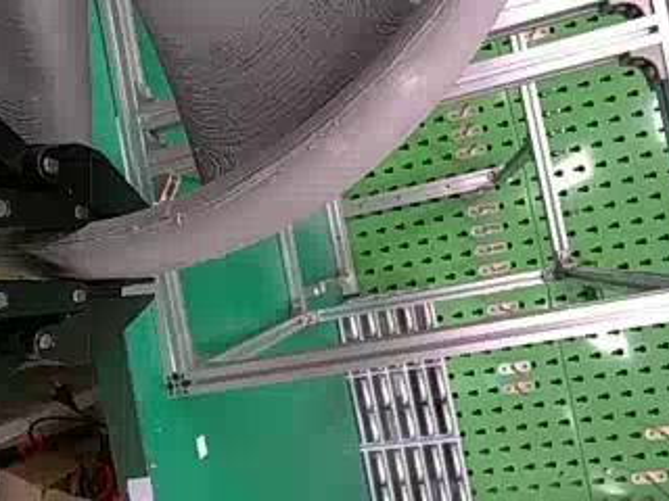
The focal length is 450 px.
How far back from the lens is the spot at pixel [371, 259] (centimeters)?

118.6 cm

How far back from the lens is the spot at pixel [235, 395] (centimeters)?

50.1 cm

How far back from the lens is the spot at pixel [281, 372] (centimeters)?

36.6 cm

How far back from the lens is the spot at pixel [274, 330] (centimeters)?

60.4 cm

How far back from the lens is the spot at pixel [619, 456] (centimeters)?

106.1 cm

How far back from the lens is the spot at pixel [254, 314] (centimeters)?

60.8 cm

